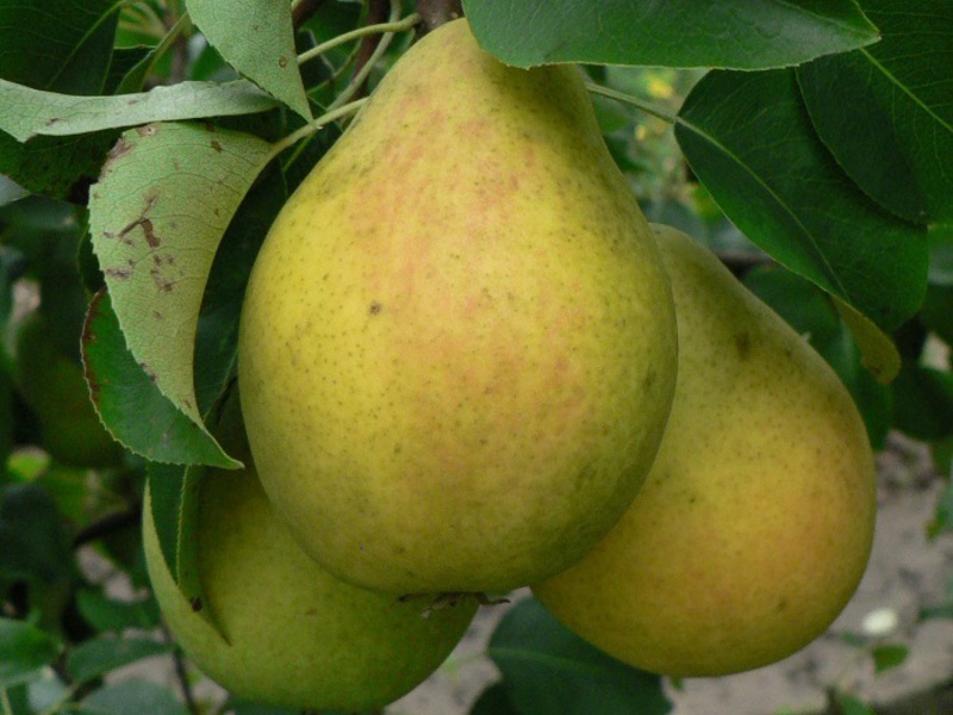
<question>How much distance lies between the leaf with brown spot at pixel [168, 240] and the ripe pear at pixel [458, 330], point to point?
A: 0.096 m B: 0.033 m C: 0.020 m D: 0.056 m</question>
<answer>D</answer>
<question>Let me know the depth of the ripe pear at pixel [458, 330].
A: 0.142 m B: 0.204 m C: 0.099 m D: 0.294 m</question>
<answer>D</answer>
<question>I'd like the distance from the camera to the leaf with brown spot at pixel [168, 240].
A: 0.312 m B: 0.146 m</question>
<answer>A</answer>
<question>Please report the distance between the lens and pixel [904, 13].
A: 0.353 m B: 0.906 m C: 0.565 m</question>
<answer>A</answer>
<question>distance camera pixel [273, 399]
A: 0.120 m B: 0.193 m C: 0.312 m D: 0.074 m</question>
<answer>C</answer>
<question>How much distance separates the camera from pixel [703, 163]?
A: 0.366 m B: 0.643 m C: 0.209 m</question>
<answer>A</answer>
